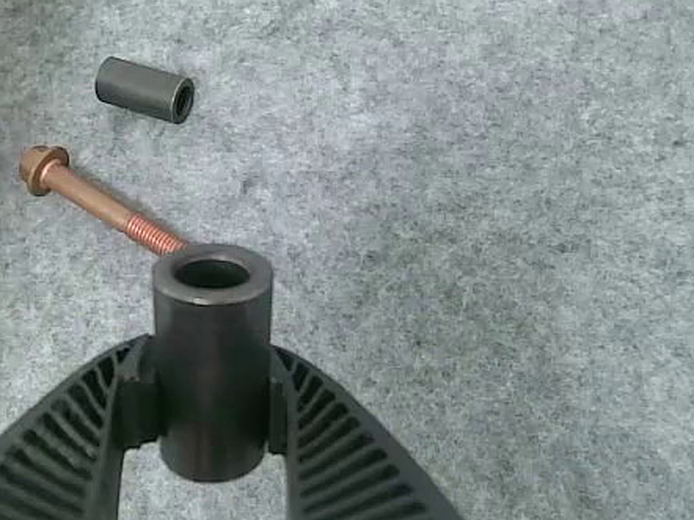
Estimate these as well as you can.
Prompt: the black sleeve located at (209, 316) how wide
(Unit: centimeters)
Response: Roughly 2.0 centimeters.

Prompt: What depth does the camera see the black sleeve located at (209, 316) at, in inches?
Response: Its depth is about 4.4 inches.

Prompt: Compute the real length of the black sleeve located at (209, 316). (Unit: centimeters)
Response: Around 4.2 centimeters, longest side.

